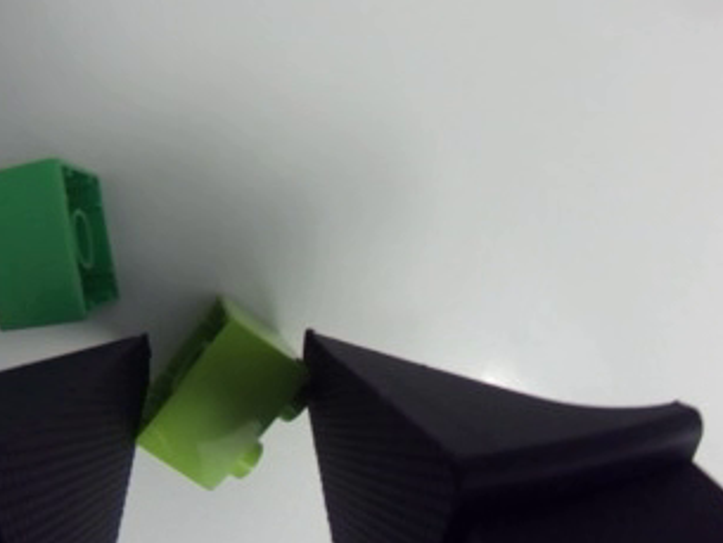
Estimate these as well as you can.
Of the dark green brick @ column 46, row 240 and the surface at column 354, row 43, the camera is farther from the surface at column 354, row 43.
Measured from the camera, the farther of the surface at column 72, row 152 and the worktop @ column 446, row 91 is the worktop @ column 446, row 91.
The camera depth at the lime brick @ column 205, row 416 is 0.089 m.
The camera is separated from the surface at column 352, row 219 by 0.132 m.
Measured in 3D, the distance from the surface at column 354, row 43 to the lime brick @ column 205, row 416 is 0.096 m.
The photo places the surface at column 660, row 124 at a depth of 0.155 m.
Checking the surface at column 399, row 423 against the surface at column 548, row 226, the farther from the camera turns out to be the surface at column 548, row 226.
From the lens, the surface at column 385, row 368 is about 0.076 m away.
